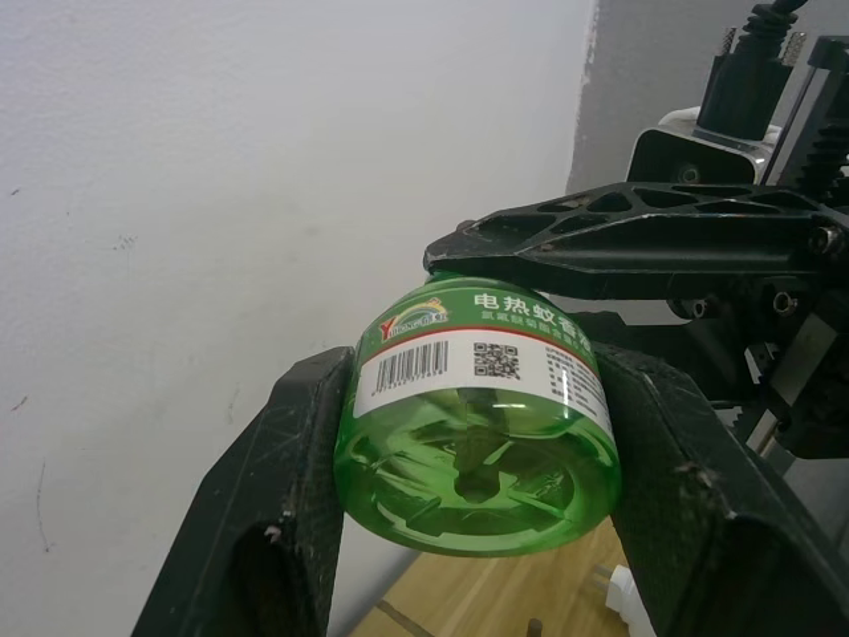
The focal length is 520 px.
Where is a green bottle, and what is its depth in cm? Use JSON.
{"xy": [475, 447], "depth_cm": 7.1}
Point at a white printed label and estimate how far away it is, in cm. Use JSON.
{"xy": [491, 358], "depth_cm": 7.0}
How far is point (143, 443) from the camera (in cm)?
20.4
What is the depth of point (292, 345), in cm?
26.5
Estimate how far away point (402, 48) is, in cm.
28.4
